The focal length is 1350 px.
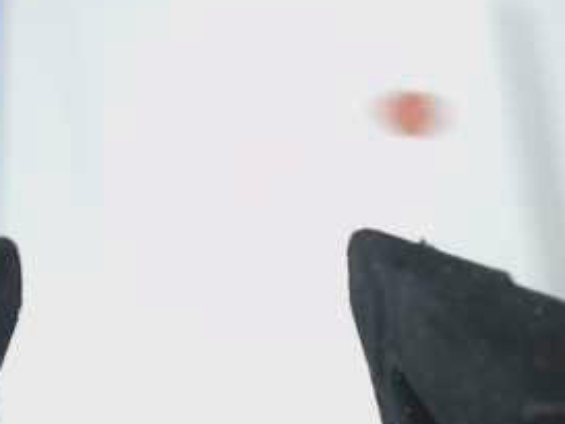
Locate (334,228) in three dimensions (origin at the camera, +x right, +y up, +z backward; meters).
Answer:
(0.013, -0.004, -0.344)

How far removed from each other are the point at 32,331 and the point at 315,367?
0.229 feet

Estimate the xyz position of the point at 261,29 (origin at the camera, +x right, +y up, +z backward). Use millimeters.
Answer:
(-6, 51, -373)

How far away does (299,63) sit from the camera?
36.8 centimetres

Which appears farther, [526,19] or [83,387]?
[526,19]

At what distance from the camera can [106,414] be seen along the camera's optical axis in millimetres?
319

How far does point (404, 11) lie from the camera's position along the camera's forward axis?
0.373 meters

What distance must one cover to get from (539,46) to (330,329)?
4.23 inches

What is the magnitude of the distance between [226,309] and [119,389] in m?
0.034

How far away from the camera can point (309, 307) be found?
13.18 inches

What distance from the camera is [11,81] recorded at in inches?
14.28

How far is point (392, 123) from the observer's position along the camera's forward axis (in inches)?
14.02

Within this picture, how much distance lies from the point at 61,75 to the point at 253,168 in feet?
0.195

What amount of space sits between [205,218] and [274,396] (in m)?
0.050

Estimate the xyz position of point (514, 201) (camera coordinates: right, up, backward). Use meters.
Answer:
(0.058, 0.003, -0.344)

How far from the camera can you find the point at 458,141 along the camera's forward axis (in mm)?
353

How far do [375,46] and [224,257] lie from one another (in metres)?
0.074

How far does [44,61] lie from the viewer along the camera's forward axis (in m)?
0.365

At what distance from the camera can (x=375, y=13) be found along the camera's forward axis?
37.3cm
